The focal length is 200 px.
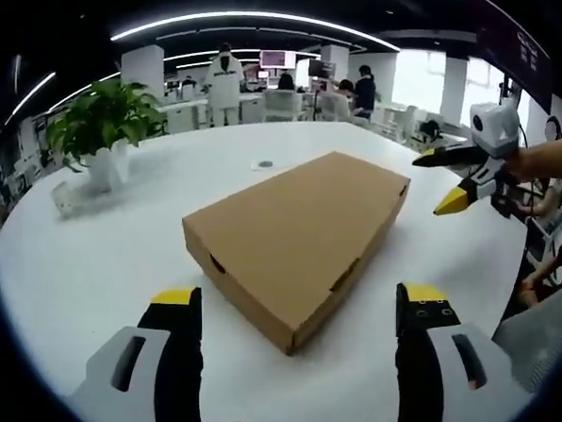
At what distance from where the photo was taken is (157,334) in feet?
0.197

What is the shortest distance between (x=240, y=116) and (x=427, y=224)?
3.024 m

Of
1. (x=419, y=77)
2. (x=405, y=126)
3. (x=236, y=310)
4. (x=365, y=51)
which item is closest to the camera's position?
(x=236, y=310)

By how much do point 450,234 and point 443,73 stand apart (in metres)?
5.456

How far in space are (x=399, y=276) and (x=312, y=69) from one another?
3.940 metres

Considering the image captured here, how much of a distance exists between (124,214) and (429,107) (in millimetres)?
5669

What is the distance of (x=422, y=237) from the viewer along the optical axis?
28.8cm

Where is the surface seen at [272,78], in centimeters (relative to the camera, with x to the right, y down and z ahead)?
(-17.9, -227.3, 292.4)

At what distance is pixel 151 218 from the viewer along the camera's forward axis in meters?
0.328

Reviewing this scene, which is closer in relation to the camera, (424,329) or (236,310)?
(424,329)

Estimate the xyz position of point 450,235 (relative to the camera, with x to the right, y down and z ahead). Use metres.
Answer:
(0.327, 0.053, 0.284)

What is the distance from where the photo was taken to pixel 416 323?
0.198 ft

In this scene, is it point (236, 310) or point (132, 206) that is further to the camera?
point (132, 206)

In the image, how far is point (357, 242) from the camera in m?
0.165

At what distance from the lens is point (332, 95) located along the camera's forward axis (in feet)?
8.539

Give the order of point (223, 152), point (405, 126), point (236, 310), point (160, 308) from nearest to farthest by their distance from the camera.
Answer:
1. point (160, 308)
2. point (236, 310)
3. point (223, 152)
4. point (405, 126)

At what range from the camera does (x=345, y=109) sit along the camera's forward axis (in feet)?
8.723

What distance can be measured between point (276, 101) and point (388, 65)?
4530 mm

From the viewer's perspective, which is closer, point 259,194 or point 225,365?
point 225,365

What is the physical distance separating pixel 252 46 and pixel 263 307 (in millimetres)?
7350

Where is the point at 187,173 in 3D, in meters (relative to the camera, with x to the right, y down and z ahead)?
(-0.251, -0.097, 0.484)

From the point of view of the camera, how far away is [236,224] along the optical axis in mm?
184

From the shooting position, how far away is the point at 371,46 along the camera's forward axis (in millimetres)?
4198
